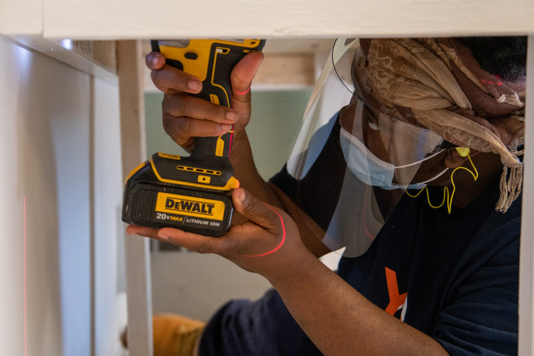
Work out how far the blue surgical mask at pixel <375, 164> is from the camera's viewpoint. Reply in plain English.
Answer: Depth: 67.1 cm.
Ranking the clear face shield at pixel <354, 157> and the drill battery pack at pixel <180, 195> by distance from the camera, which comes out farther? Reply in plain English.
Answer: The clear face shield is further away.
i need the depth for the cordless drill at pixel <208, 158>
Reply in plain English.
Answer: I'd say 57.2 cm.
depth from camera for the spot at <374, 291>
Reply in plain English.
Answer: Estimated at 82.7 cm.
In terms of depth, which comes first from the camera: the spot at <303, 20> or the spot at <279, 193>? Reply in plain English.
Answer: It's the spot at <303, 20>.
